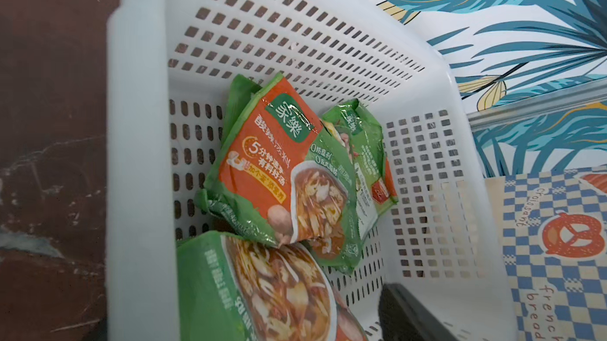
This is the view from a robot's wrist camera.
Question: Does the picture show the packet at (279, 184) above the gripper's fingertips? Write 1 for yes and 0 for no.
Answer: 1.

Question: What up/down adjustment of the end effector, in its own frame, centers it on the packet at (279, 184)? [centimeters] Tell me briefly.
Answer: Move 3.3 cm down.

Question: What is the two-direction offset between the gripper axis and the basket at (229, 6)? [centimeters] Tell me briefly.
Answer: The gripper should go 1.9 cm left and 7.1 cm up.

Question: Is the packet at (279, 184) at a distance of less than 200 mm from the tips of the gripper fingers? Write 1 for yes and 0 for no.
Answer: 1

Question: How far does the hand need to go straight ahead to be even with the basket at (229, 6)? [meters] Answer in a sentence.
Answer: The fingertips would come level with the basket at (229, 6) after a forward move of 0.106 m.

